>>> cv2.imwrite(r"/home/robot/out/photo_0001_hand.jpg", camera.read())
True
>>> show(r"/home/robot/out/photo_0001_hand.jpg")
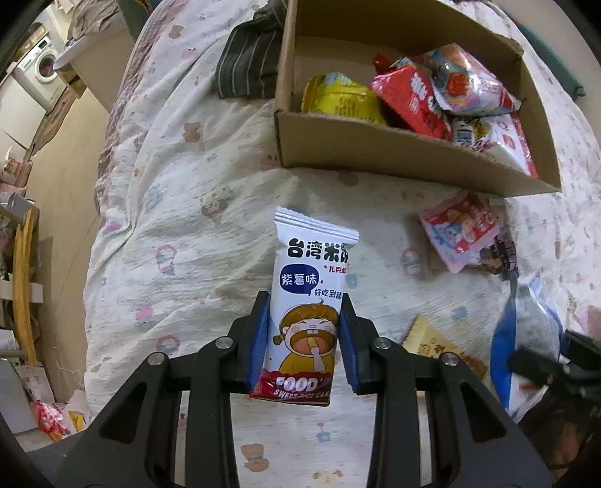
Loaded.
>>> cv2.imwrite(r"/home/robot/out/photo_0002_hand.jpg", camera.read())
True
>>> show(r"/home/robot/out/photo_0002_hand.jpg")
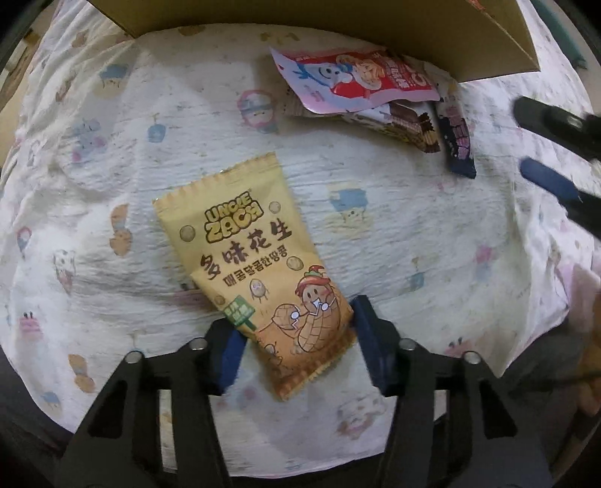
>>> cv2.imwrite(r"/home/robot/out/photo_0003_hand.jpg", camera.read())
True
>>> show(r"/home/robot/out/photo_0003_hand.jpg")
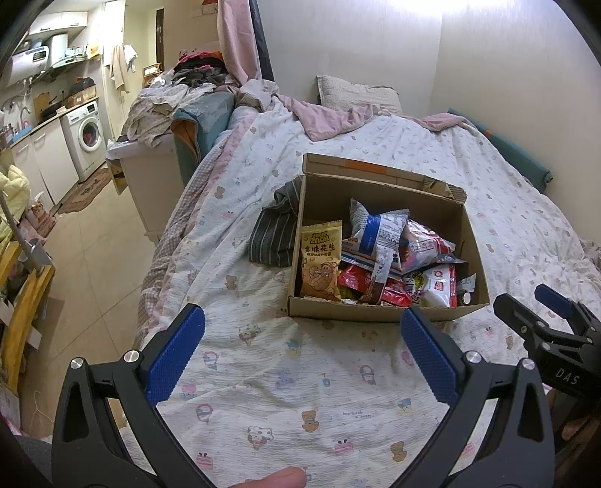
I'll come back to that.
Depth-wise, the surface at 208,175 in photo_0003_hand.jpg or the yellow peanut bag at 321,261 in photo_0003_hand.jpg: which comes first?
the yellow peanut bag at 321,261 in photo_0003_hand.jpg

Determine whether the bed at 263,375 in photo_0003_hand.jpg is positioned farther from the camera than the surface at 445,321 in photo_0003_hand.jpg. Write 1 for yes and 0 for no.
0

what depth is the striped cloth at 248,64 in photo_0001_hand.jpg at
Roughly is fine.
roughly 0.18 meters

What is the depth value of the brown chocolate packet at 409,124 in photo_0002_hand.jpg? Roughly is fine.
roughly 0.10 meters

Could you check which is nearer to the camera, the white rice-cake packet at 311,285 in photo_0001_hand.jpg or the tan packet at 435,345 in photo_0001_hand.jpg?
the white rice-cake packet

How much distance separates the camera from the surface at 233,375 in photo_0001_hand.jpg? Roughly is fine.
roughly 0.07 meters

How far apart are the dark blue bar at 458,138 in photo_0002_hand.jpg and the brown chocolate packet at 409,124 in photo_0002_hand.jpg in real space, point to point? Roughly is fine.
roughly 0.05 meters

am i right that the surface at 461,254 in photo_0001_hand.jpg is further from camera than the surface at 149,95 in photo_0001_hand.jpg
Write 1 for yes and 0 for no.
0

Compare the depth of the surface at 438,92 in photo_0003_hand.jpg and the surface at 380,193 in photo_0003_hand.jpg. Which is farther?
the surface at 438,92 in photo_0003_hand.jpg

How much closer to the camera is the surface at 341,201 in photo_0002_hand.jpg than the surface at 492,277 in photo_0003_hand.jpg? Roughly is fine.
0.25 meters

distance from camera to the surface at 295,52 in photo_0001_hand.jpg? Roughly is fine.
roughly 0.19 meters

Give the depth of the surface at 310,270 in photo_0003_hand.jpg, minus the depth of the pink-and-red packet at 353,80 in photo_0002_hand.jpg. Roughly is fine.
0.18 meters

